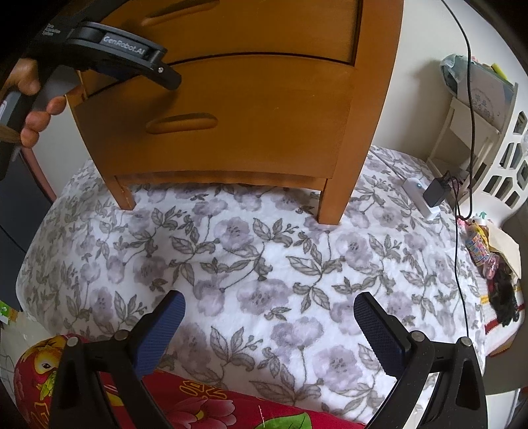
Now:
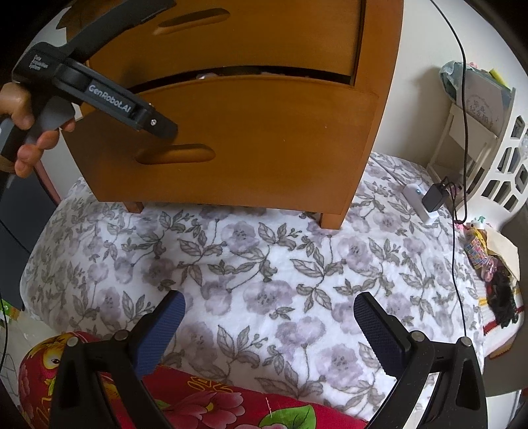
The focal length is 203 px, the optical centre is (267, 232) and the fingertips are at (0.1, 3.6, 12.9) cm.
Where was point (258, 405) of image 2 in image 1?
[251, 413]
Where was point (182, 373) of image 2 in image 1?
[176, 377]
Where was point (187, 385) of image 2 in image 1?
[179, 390]
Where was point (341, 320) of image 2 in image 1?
[340, 321]
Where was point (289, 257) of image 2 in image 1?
[285, 255]
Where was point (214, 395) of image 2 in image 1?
[205, 402]
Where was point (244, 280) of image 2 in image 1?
[237, 279]
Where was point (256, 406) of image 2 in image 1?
[248, 414]
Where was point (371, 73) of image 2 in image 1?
[370, 60]
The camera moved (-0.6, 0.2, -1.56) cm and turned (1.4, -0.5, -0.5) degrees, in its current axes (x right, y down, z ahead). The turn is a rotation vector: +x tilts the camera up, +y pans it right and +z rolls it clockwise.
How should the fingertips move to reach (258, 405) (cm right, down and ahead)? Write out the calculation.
In image 1: (251, 413)
Lens distortion: too large to triangulate
Depth by eye ~ 12.6 cm
Right of the camera ~ -0.7 cm
Down from the camera ~ 14.8 cm
From the fingertips = (right, down, depth) - fingertips = (-0.7, 14.8, 12.6) - (0.1, 3.6, 12.9) = (-0.8, 11.2, -0.3) cm
If I closed now, would that point be between the fingertips? no
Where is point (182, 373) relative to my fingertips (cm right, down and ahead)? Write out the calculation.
In image 1: (176, 377)
Lens distortion: too large to triangulate
Depth by eye ~ 19.5 cm
Right of the camera ~ -10.7 cm
Down from the camera ~ 17.9 cm
From the fingertips = (right, down, depth) - fingertips = (-10.7, 17.9, 19.5) - (0.1, 3.6, 12.9) = (-10.8, 14.3, 6.6) cm
If I closed now, would that point be between the fingertips? no
